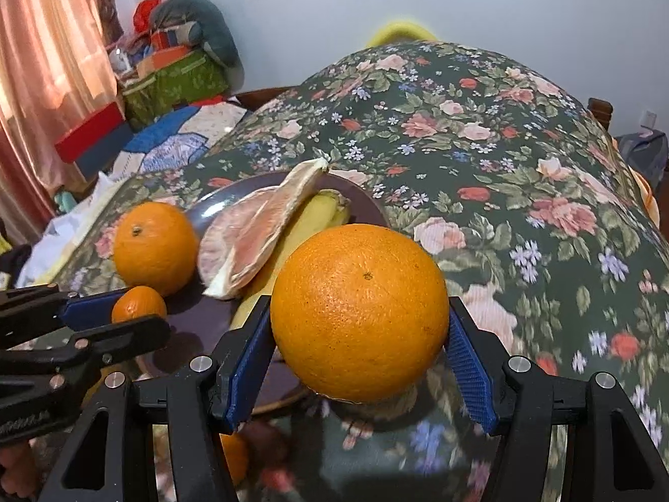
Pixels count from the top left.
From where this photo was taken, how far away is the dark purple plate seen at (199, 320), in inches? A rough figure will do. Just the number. 7
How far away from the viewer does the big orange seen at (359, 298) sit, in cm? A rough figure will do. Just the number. 9
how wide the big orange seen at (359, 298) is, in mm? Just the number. 58
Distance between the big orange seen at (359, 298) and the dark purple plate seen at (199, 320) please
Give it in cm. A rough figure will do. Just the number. 15
